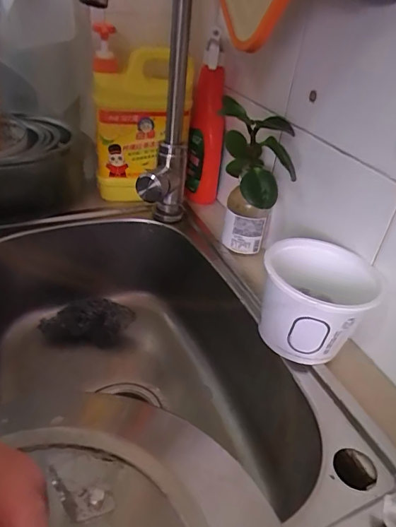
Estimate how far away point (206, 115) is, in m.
0.587
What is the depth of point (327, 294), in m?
0.369
